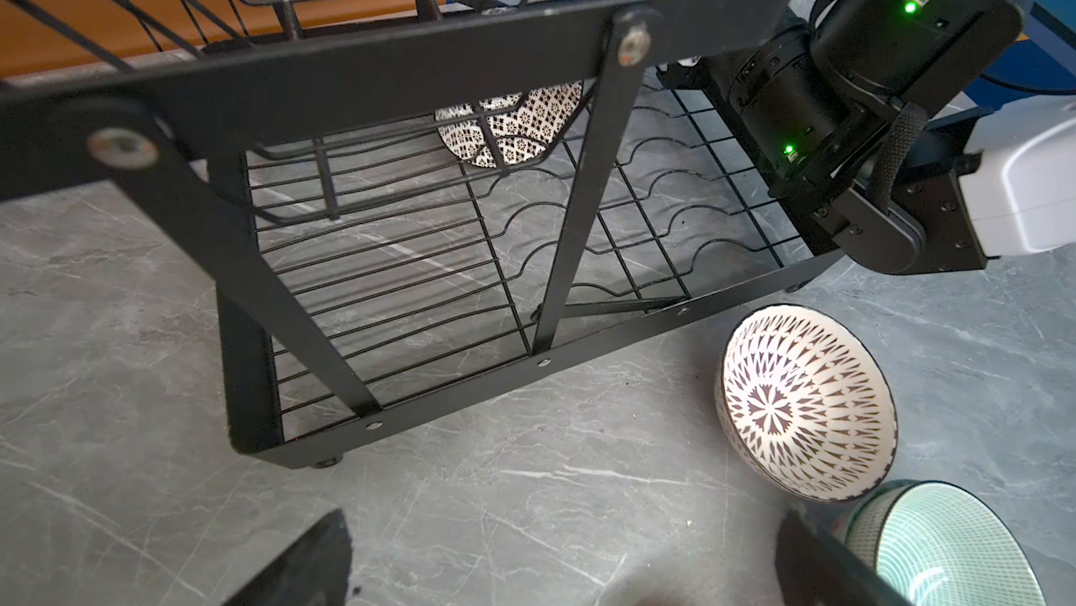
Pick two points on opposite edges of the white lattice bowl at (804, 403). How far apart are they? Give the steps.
Real size: about 10.6 cm
Opposite edges: (750, 462), (865, 347)
Size in pixels = sqrt((865 - 750)^2 + (462 - 347)^2) = 163 px
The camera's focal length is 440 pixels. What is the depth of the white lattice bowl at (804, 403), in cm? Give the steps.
Distance = focal length * real size / size in pixels = 440 * 10.6 / 163 = 28.6 cm
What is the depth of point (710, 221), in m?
0.39
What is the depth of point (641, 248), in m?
0.37
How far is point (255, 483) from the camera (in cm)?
26.0
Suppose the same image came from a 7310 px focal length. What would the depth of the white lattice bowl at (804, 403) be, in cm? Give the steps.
Distance = focal length * real size / size in pixels = 7310 * 10.6 / 163 = 475.4 cm
